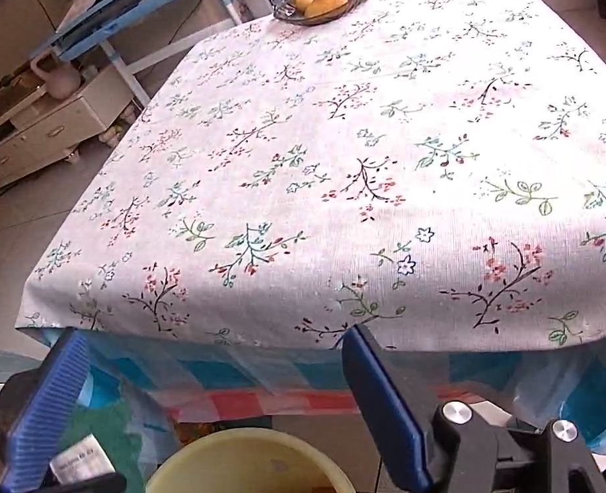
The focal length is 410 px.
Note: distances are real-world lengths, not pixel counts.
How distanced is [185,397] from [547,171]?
1.278ft

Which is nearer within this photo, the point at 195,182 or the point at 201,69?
the point at 195,182

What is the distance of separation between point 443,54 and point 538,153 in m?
0.151

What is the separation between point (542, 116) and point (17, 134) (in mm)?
2131

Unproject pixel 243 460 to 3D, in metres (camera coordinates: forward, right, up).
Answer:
(0.376, -0.051, -0.220)

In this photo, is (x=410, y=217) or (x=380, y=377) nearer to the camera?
(x=380, y=377)

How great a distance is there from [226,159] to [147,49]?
5.209 feet

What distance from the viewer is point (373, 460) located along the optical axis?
0.507 m

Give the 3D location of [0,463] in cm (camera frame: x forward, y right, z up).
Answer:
(5.5, -5.6, -4.5)

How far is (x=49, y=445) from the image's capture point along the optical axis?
0.074 meters

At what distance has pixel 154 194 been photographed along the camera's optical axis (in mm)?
322

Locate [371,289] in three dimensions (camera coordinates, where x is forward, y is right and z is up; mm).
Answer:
(193, 33, -20)

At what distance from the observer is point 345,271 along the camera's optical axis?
7.77 inches

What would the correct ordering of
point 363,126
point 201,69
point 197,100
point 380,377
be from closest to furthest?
point 380,377 → point 363,126 → point 197,100 → point 201,69

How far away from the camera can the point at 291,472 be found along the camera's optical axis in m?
0.417

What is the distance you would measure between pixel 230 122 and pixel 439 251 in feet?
0.818

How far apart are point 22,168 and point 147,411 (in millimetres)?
1997

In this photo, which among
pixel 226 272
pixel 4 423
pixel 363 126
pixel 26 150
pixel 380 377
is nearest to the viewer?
pixel 4 423

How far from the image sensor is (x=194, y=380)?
35.1cm

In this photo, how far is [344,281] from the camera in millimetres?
197

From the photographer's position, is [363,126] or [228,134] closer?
[363,126]

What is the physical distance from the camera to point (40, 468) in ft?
0.220

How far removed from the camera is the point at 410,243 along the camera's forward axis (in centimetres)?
19.0
